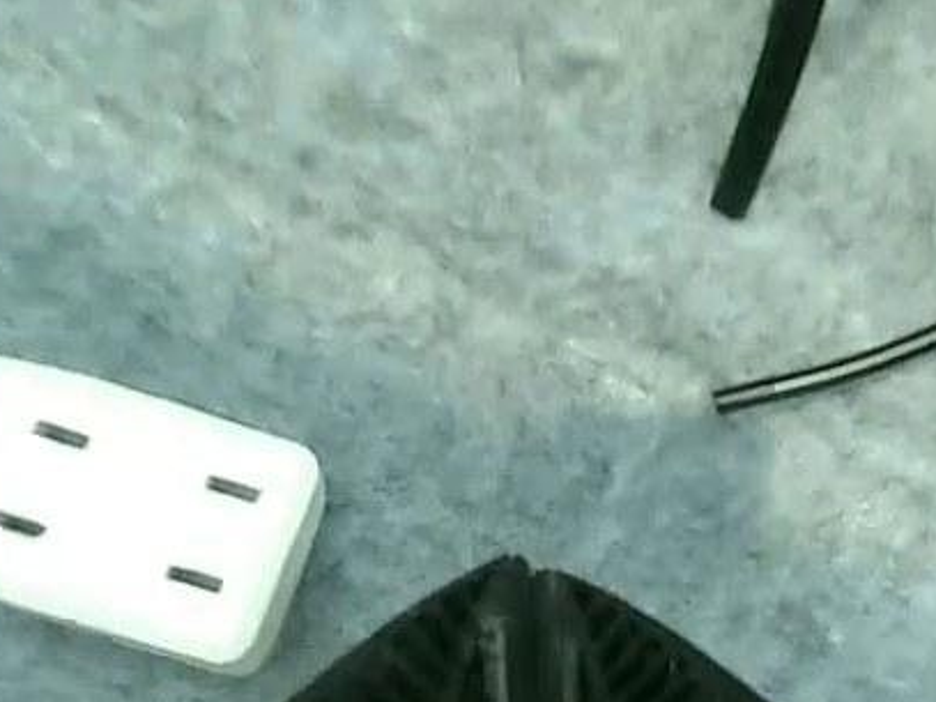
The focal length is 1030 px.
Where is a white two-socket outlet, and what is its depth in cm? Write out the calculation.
Position in the image: (88, 509)
Opposite edges: (44, 615), (117, 385)
Apparent size = √((117 − 44)² + (615 − 385)²) = 241 px
Physical size ≈ 3.1 cm
Depth = focal length × physical size / apparent size = 1030 × 3.1 / 241 = 13.2 cm
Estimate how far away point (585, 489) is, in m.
0.151
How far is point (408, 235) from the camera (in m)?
0.137
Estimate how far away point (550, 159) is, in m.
0.134
